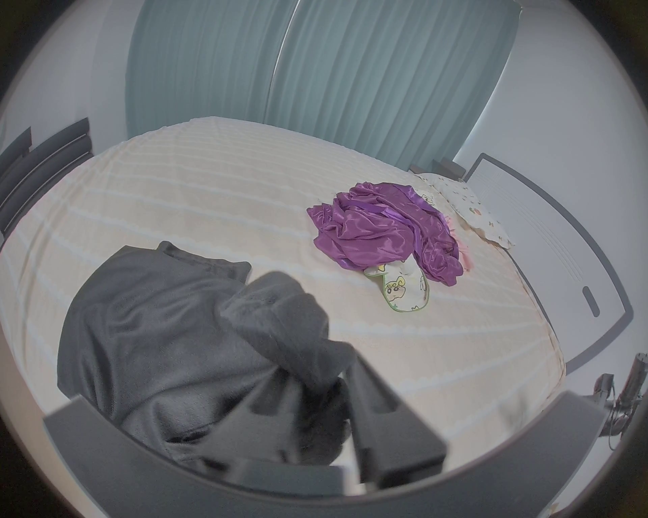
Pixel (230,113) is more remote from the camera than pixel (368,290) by 818 mm.
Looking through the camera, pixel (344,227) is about 259 mm away.
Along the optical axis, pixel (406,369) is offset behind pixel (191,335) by 64 mm.
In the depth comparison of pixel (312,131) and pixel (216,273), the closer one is pixel (216,273).
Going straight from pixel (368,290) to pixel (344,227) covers 103 mm.
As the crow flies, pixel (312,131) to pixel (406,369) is 1584 mm.
